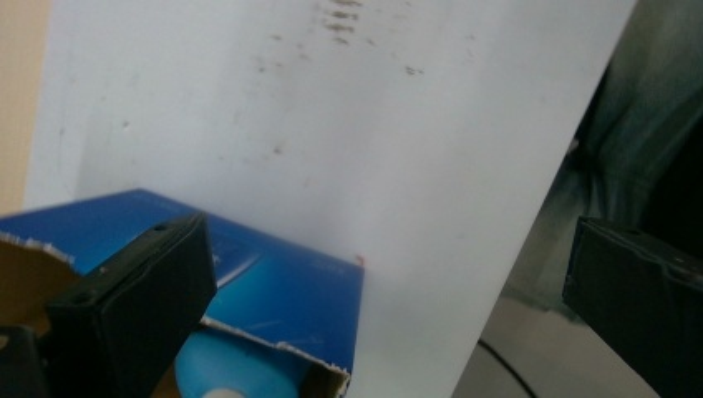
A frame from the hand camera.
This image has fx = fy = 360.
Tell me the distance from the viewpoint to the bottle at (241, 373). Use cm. The bottle at (241, 373) sits about 21 centimetres away.
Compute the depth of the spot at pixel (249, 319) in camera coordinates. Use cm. The depth is 22 centimetres.
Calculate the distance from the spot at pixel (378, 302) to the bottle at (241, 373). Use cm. approx 19 centimetres
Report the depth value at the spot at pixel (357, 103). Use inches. 13 inches.
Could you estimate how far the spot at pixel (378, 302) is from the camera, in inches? Maybe 15 inches.
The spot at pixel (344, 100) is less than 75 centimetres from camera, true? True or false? true
